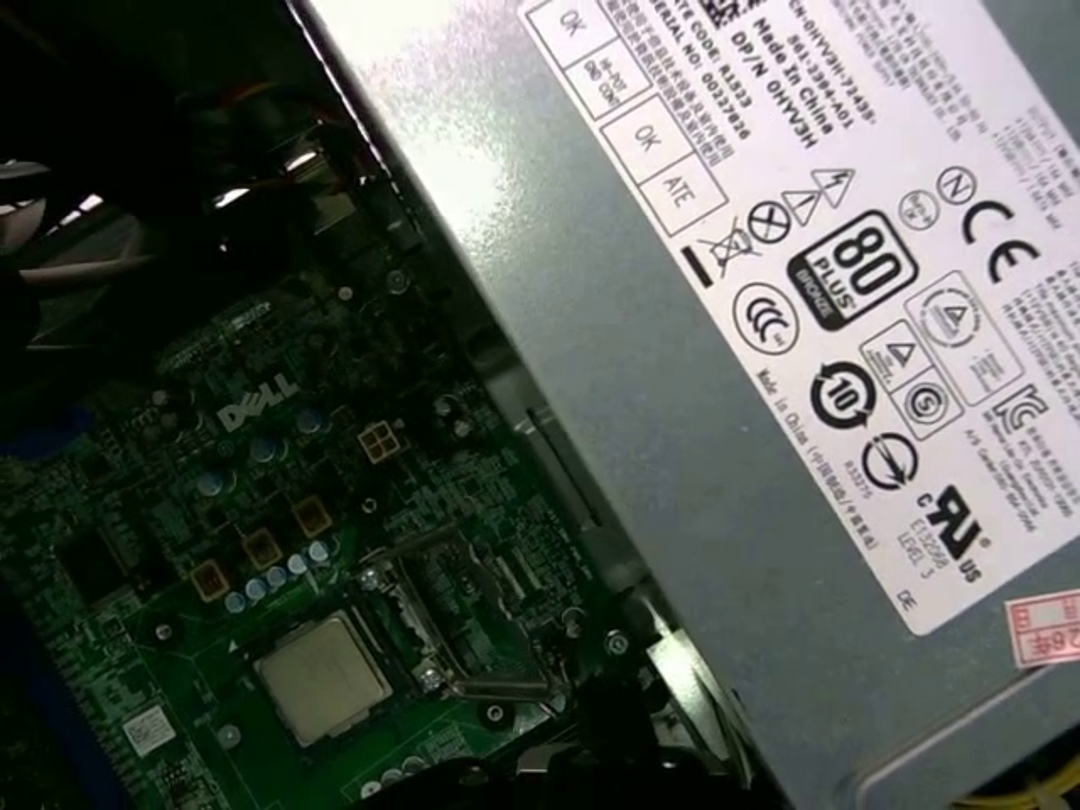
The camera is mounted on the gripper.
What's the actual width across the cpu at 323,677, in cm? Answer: 3.2 cm
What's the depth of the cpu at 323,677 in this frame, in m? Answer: 0.203 m
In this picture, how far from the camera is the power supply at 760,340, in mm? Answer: 69 mm
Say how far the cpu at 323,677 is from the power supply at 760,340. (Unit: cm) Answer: 18.3 cm
